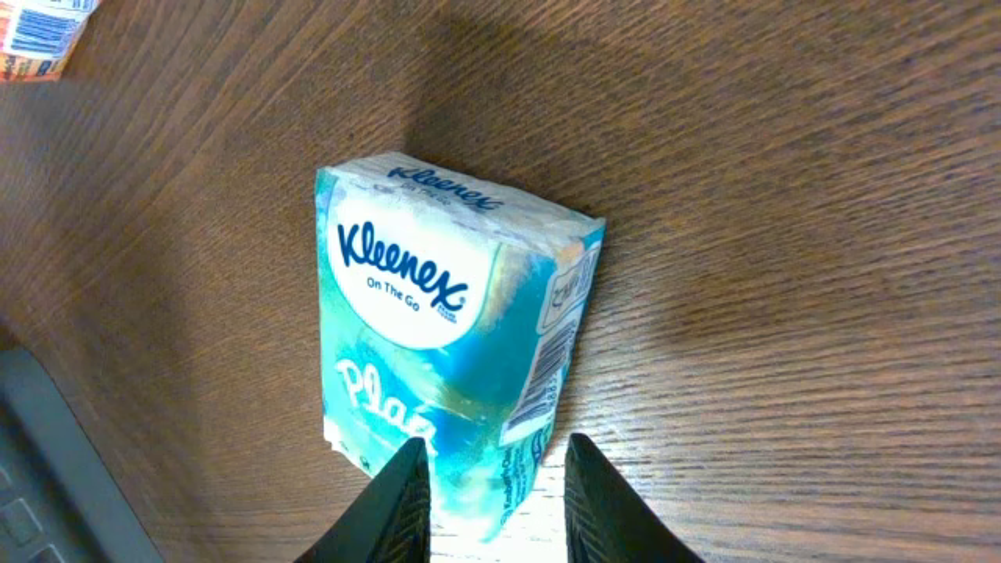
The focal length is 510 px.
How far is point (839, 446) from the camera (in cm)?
9.0
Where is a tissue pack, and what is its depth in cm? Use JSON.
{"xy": [457, 260], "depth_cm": 8.3}
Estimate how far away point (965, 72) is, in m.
0.064
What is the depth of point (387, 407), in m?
0.103
